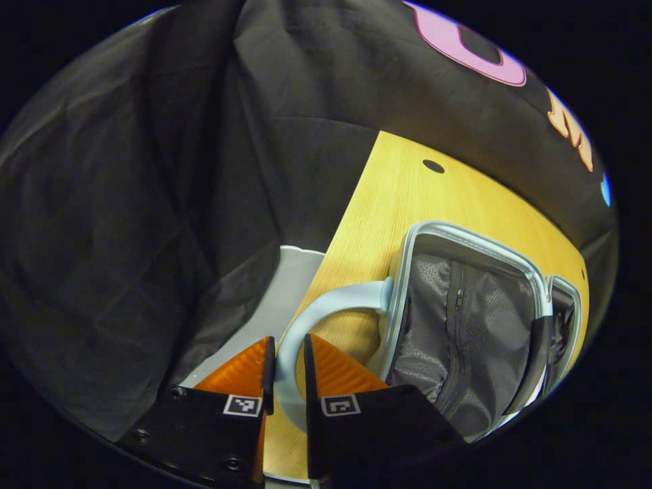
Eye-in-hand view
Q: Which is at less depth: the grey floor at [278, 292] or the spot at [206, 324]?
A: Looks like the spot at [206, 324].
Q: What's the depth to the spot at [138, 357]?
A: 31.8 cm from the camera.
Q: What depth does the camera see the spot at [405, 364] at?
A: About 14.7 cm from the camera.
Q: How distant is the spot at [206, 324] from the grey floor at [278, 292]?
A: The distance is about 34.0 cm.
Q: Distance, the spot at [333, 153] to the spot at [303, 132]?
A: approx 11.3 cm
